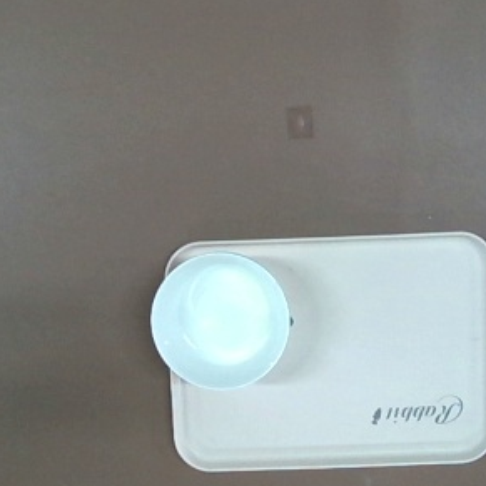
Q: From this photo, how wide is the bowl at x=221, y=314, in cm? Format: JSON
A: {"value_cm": 12.1}
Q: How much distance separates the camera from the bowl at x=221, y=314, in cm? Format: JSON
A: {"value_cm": 59.2}
